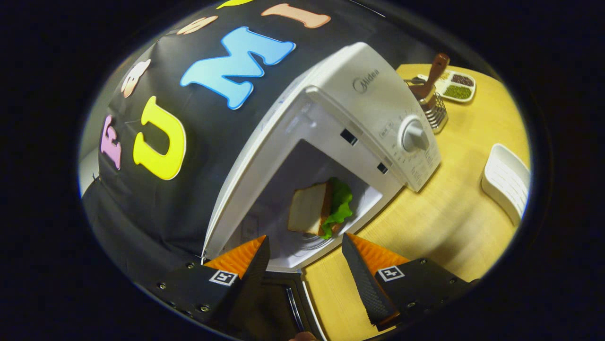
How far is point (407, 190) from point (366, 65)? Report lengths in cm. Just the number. 25.0
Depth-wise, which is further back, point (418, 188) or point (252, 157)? point (418, 188)
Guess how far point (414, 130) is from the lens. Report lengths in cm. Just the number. 12.1
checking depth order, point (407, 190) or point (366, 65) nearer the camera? point (366, 65)
